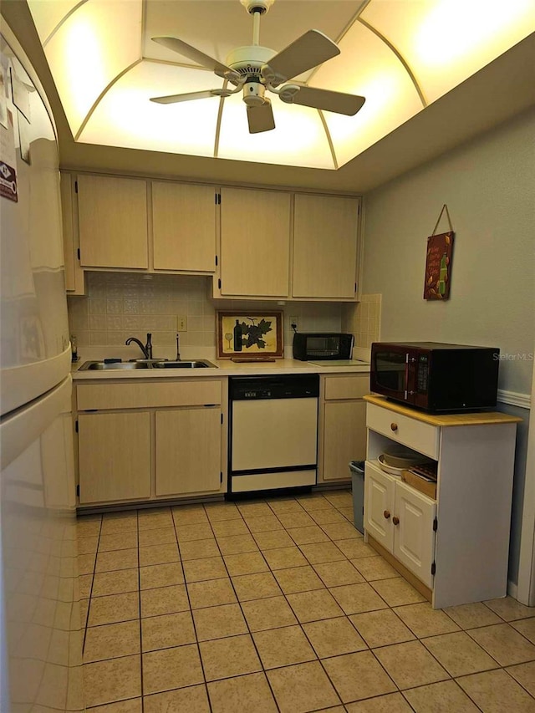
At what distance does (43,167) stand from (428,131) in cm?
223

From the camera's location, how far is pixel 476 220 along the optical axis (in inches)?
94.0

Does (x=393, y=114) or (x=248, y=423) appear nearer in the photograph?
(x=393, y=114)

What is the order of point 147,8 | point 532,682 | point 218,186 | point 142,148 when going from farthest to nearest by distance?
point 218,186, point 142,148, point 147,8, point 532,682

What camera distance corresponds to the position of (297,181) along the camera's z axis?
332 centimetres

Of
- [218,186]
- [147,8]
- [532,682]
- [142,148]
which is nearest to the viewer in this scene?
[532,682]

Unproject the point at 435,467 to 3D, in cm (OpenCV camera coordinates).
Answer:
(84, 55, 225)

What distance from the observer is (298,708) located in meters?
1.53

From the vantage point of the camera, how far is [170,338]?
3.59 metres

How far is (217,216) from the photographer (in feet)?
10.9

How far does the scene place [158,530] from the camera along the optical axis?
2809mm

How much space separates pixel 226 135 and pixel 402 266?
4.77 feet

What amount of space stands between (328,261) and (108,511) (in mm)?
2443

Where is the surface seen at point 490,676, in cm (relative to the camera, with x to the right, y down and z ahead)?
(82, 118, 167)

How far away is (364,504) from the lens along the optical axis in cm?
269

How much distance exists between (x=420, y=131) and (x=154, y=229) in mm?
1828

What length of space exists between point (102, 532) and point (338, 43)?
120 inches

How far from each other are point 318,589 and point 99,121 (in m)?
2.83

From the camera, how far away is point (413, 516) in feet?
7.12

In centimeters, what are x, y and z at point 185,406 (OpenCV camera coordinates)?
(-55, 34, 305)

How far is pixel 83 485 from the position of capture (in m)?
2.91

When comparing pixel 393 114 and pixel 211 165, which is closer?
pixel 393 114

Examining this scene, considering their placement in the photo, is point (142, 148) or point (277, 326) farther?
point (277, 326)
